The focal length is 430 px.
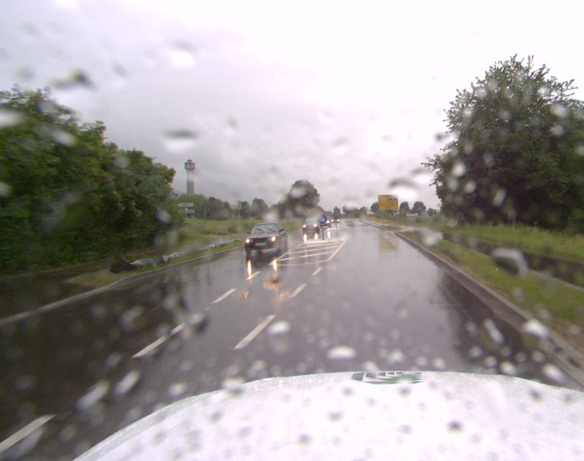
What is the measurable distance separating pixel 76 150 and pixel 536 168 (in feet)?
88.2

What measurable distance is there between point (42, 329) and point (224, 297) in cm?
846

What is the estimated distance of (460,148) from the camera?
30931 millimetres

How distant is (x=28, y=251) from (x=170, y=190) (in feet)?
23.7

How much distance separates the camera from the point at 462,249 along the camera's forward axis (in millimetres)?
13908

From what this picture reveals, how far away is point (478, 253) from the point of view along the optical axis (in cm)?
1307

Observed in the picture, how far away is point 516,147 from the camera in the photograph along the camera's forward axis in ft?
92.9

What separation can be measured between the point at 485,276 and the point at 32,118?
574 inches

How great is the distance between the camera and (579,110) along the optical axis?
99.4 ft

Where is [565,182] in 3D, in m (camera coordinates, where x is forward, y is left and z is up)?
(30.00, -21.43, 3.69)

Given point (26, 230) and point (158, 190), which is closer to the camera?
point (26, 230)

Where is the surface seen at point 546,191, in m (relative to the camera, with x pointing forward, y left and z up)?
(32.08, -21.09, 3.10)

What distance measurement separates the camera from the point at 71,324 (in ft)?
51.3

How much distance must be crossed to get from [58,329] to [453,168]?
30.1 meters

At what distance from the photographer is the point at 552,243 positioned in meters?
14.3

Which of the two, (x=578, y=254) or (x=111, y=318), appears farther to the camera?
(x=111, y=318)

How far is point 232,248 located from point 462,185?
66.0ft

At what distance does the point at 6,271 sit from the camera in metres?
14.1

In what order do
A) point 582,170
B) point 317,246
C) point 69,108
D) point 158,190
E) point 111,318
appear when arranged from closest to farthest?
point 69,108, point 111,318, point 158,190, point 317,246, point 582,170

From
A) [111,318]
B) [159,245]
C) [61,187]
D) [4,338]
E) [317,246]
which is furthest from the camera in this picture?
[317,246]

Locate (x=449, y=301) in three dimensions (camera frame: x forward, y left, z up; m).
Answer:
(6.92, -2.67, -1.20)

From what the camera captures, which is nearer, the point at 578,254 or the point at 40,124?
the point at 578,254

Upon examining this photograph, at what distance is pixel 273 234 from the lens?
20971 mm
